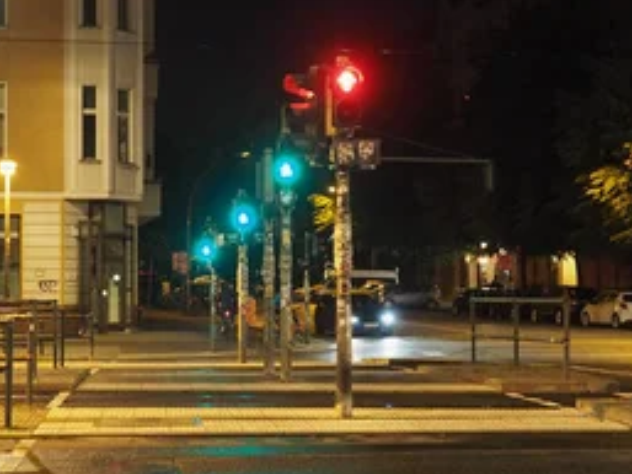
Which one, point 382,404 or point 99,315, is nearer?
point 382,404

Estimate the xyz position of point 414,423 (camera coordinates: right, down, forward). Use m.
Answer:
(1.14, 2.17, 17.87)

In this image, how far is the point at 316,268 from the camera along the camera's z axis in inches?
3085

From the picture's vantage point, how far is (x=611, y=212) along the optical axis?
59.3 m

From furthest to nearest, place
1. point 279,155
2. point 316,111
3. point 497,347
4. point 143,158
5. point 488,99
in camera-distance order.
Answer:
point 488,99 → point 143,158 → point 497,347 → point 279,155 → point 316,111

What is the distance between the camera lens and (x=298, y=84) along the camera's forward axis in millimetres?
19062

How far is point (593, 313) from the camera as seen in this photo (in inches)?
2346

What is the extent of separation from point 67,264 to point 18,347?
16.4 m

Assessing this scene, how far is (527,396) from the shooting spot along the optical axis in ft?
75.1

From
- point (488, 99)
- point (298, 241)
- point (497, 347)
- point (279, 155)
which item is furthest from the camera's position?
point (488, 99)

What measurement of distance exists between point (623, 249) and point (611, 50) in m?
9.62

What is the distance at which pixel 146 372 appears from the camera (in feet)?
90.2

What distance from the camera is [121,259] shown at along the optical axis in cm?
4558

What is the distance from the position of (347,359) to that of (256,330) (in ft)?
77.3

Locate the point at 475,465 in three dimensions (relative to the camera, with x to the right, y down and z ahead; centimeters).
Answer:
(146, 209, 1412)

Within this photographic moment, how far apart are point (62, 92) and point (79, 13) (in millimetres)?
2228

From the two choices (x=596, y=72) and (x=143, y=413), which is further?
(x=596, y=72)

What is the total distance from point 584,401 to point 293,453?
20.3 ft

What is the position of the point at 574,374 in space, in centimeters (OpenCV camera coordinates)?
(441, 236, 2656)

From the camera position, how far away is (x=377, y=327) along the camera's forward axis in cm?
4476

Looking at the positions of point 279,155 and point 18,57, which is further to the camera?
point 18,57

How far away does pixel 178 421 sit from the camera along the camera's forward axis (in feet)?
59.4

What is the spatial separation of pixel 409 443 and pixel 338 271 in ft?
9.64
